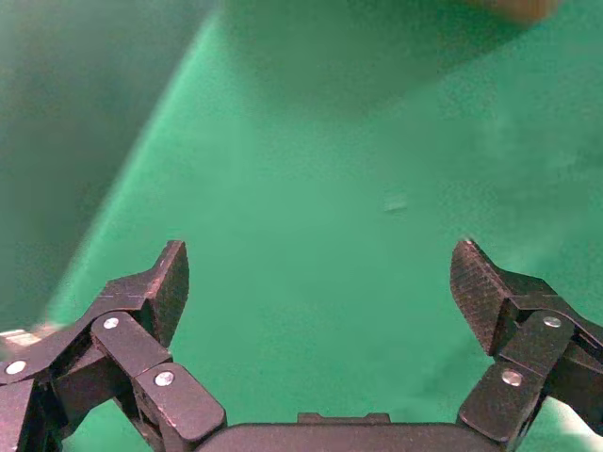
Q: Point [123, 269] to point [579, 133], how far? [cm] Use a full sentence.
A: From point [123, 269] to point [579, 133] it is 31.5cm.
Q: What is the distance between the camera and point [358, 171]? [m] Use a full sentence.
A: In this image, the depth of point [358, 171] is roughly 0.243m.
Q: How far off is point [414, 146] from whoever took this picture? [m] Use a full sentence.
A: Point [414, 146] is at a depth of 0.229m.
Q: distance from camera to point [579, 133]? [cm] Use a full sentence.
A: Seen from the camera, point [579, 133] lies at a depth of 19.5cm.
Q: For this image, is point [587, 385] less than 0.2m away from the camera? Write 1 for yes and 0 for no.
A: 1
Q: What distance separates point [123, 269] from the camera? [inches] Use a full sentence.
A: In camera coordinates, point [123, 269] has a depth of 12.8in.
